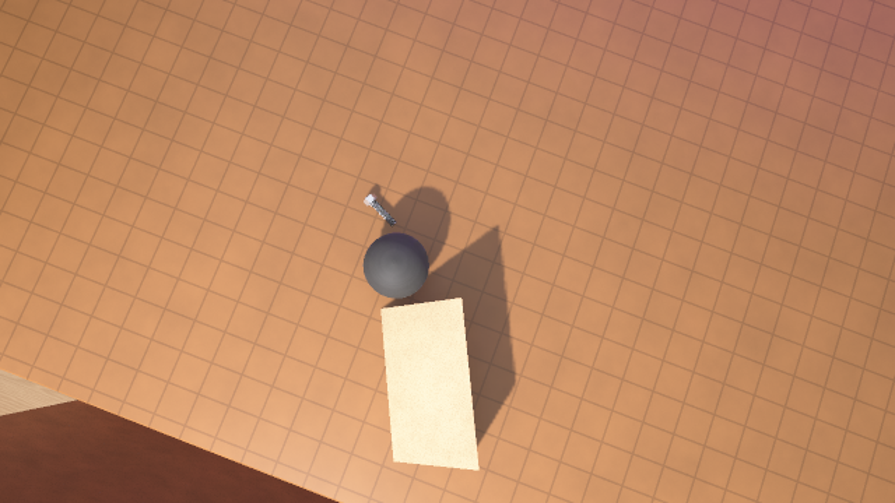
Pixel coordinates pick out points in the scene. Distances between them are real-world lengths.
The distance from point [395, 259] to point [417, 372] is 12 centimeters.
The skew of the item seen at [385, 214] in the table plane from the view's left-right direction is 46 deg.
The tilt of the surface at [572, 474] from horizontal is 0 deg.
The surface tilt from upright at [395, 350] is 48 deg.
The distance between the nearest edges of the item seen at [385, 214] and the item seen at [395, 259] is 2 centimeters.
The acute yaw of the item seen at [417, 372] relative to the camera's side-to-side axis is 84 deg.
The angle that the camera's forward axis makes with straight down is 7 deg.
